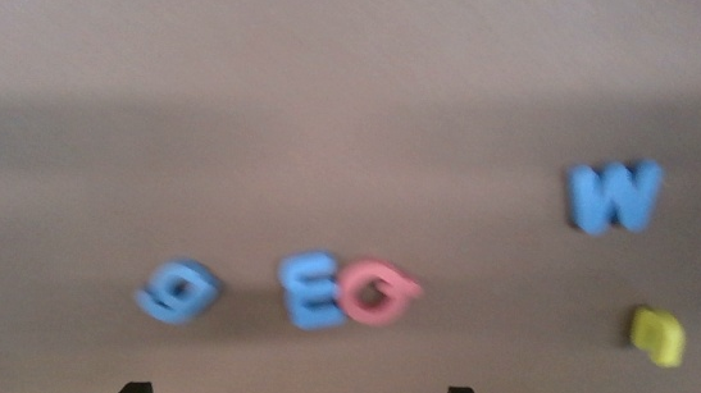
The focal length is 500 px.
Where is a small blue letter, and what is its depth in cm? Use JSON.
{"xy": [619, 195], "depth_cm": 22.2}
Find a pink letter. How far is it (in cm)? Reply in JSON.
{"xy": [397, 288], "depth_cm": 23.8}
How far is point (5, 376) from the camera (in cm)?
25.2
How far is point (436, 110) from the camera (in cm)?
21.8
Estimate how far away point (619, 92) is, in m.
0.22
